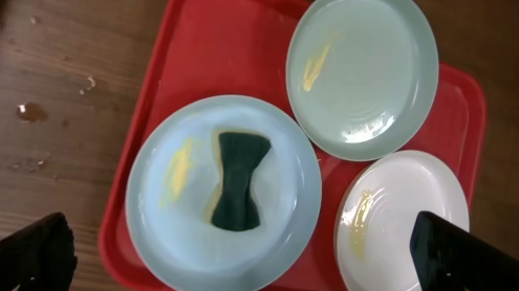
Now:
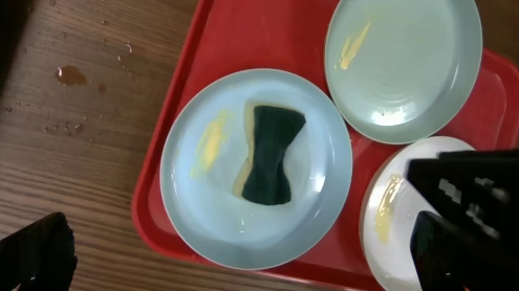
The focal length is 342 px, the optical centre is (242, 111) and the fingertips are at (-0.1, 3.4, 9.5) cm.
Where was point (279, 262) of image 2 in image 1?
[254, 288]
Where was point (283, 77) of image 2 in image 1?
[247, 103]
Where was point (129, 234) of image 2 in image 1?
[97, 271]
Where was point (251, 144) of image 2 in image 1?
[220, 170]
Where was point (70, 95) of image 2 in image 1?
[32, 132]
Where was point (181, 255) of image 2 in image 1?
[152, 289]
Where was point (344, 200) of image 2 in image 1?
[316, 221]
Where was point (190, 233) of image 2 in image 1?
[159, 265]
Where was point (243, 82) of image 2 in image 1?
[207, 109]
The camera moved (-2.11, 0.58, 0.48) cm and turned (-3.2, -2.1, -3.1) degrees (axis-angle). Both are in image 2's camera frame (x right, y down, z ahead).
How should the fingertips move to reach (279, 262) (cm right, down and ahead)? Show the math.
Same point in image 1: (254, 288)
Lens distortion: small
Without the rotation = (254, 288) rotated by (3.2, 2.1, 3.1) degrees = (257, 265)
Parallax in x = 257 − 279 = -22 px
Pixels from centre = 257 − 242 = 15 px
Depth = (focal length × move right − pixels from centre × move ahead) ÷ parallax = (342 × (-2.11) − 15 × 0.48) ÷ (-22) = (-721.62 − 7.2) ÷ (-22) = -728.82 ÷ (-22) = 33.1 cm
Right of the camera ≈ 3.6 cm
Down from the camera ≈ 14.8 cm
Offset = (right, down, depth) − fingertips = (3.6, 14.8, 33.1) − (-0.1, 3.4, 9.5) = (3.7, 11.4, 23.6) cm
Is that point where the fingertips would close? no
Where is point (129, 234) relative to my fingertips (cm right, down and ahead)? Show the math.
Same point in image 1: (97, 271)
Lens distortion: small
Without the rotation = (97, 271) rotated by (3.2, 2.1, 3.1) degrees = (107, 239)
Parallax in x = 107 − 129 = -22 px
Pixels from centre = 107 − 242 = -135 px
Depth = (focal length × move right − pixels from centre × move ahead) ÷ parallax = (342 × (-2.11) − (-135) × 0.48) ÷ (-22) = (-721.62 − (-64.8)) ÷ (-22) = -656.82 ÷ (-22) = 29.9 cm
Right of the camera ≈ -10.0 cm
Down from the camera ≈ 10.9 cm
Offset = (right, down, depth) − fingertips = (-10.0, 10.9, 29.9) − (-0.1, 3.4, 9.5) = (-9.9, 7.5, 20.4) cm
Is that point where the fingertips would close? no
